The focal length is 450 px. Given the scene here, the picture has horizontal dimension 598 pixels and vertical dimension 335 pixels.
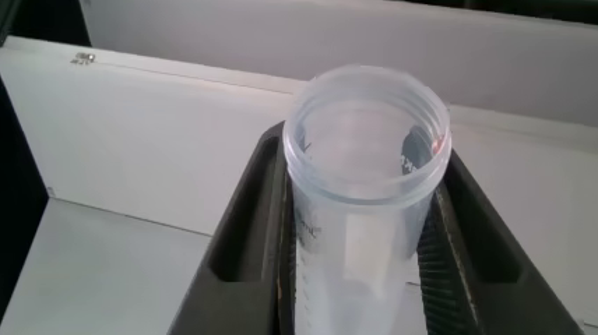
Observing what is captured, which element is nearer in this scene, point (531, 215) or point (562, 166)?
point (562, 166)

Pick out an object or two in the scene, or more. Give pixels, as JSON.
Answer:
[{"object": "tube", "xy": [366, 187]}]

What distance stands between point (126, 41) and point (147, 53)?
6.4 cm

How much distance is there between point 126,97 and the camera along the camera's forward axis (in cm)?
95.0

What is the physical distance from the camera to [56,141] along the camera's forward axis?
3.648 feet

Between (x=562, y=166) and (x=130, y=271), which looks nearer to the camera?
(x=562, y=166)

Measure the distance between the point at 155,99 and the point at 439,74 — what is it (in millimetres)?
605

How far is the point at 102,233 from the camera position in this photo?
1.20 meters

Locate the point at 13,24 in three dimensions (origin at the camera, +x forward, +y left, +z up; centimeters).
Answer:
(264.5, 167.8, 84.3)

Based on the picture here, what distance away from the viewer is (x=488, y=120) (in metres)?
0.75

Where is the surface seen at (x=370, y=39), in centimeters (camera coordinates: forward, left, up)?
(98.4, -15.9, 28.1)

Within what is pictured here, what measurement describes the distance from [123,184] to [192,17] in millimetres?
448

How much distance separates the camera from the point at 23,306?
119.2cm

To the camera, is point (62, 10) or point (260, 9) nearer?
point (260, 9)

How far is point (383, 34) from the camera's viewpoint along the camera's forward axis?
0.97 metres

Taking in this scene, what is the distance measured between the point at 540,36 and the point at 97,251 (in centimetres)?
116.2

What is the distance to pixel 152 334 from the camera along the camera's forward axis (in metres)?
1.12

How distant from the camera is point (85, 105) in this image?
100.2 cm
